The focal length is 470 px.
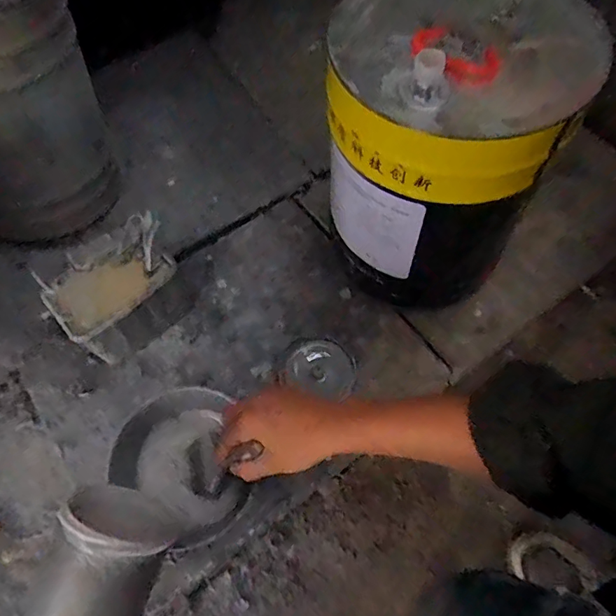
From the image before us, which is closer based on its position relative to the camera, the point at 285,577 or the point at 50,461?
the point at 285,577

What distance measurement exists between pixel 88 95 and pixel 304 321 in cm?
45.7

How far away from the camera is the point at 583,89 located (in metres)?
0.47

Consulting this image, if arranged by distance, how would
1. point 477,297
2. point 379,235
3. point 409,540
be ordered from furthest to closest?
point 477,297 → point 409,540 → point 379,235

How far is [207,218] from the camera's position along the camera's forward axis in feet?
2.59

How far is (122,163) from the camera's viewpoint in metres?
0.83

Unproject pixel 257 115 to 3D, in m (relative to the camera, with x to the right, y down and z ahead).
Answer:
(-0.091, -0.345, 0.838)

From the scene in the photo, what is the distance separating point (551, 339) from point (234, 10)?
85.1 cm

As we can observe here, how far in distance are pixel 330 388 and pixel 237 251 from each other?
27.4 centimetres

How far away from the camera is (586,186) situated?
0.71m

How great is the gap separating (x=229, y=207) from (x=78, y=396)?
1.213 feet

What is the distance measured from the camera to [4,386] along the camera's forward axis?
71.9cm

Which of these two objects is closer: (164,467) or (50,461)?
(164,467)

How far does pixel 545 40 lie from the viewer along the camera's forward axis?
18.11 inches

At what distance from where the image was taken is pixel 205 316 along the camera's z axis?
0.70 meters

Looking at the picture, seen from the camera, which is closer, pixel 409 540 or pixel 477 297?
pixel 409 540

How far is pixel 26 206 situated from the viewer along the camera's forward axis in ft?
2.27

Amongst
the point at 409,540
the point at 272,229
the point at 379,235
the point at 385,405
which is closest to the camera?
the point at 385,405

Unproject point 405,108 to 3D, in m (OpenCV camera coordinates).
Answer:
(0.088, -0.180, 0.421)

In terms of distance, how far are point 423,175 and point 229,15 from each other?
28.32 inches

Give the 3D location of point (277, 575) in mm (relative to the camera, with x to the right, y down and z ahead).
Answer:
(-39, 344, 609)

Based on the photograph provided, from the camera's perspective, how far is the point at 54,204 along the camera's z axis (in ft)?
2.33

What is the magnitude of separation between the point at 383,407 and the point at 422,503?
0.27 metres
